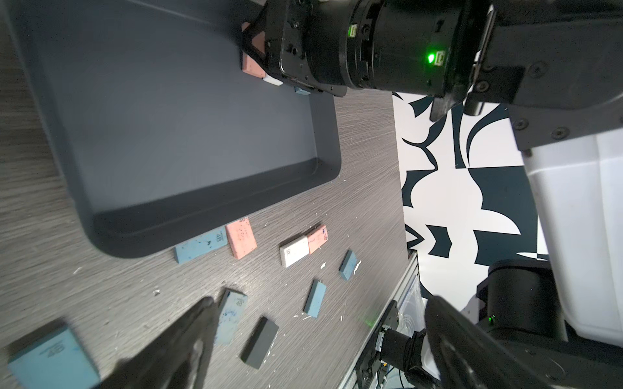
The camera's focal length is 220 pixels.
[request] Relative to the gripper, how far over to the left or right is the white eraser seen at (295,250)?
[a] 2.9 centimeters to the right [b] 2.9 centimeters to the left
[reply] [b]
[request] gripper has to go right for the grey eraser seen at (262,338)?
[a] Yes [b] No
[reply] [b]
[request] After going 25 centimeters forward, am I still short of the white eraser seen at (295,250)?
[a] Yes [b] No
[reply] [b]
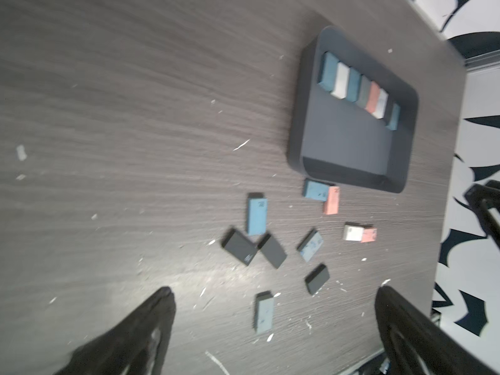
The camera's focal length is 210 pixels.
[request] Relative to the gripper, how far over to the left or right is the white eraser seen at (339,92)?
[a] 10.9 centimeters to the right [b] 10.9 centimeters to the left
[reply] [a]
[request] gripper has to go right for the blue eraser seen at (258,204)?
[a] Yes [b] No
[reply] [b]
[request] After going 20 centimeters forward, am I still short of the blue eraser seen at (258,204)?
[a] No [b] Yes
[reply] [a]
